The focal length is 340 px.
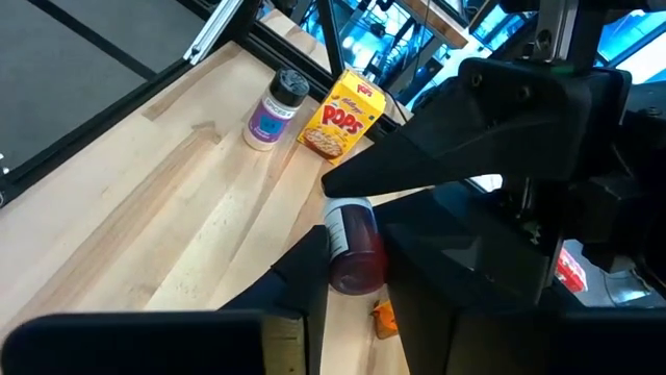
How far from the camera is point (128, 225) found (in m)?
0.323

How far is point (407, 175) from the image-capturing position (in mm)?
112

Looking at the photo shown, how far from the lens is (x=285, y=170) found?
47.1 centimetres

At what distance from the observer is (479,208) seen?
0.140 metres

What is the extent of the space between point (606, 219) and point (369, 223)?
8.1cm

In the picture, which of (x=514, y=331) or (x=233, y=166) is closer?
(x=514, y=331)

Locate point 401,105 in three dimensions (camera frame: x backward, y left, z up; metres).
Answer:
(-0.722, -0.149, 0.171)

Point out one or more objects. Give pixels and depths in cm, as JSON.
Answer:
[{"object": "small bottle", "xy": [356, 253], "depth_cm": 9.3}, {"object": "spice jar", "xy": [273, 109], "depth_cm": 41.2}]

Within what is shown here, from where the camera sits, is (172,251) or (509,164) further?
(172,251)

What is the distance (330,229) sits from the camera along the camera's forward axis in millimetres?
104

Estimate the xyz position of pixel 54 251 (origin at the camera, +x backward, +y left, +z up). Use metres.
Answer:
(-0.281, 0.232, -0.055)

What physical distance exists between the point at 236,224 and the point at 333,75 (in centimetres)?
30.9

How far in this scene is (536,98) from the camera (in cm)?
10.4

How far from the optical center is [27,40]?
1.234 metres

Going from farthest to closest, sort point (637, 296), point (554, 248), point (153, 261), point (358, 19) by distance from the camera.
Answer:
1. point (637, 296)
2. point (358, 19)
3. point (153, 261)
4. point (554, 248)

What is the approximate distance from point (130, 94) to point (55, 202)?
15.9cm

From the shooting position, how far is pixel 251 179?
0.430 m

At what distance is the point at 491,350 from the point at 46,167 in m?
0.390
